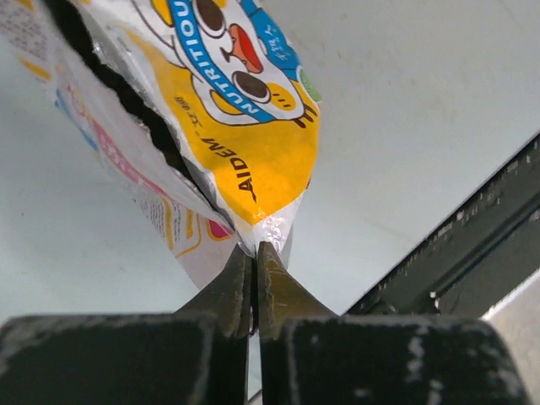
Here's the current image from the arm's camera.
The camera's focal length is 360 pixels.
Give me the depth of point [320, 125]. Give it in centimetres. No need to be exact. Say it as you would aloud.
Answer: Forty centimetres.
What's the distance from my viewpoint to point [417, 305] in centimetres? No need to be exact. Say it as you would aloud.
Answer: Forty-four centimetres.
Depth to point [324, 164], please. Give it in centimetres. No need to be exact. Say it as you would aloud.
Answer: Forty-one centimetres.
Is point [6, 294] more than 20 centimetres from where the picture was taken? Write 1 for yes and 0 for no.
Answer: 1
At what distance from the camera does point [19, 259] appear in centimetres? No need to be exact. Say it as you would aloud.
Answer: Forty-three centimetres.
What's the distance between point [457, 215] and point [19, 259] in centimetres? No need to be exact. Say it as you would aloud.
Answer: Fifty-three centimetres.
